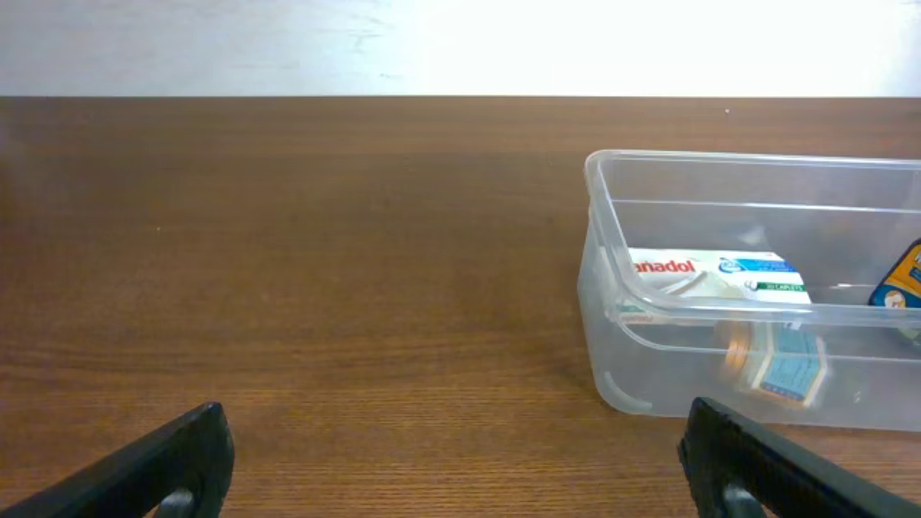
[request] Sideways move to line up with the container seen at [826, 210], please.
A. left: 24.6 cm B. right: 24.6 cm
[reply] B
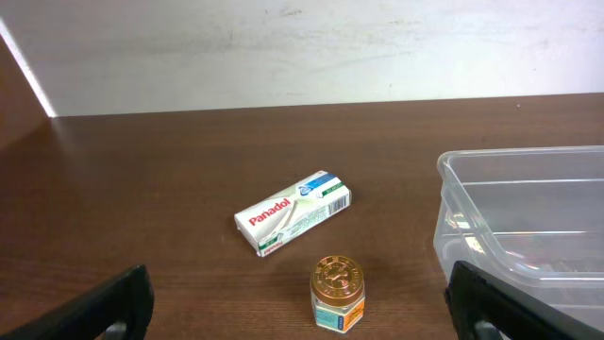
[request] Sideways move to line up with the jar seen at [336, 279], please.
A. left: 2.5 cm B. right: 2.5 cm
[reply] B
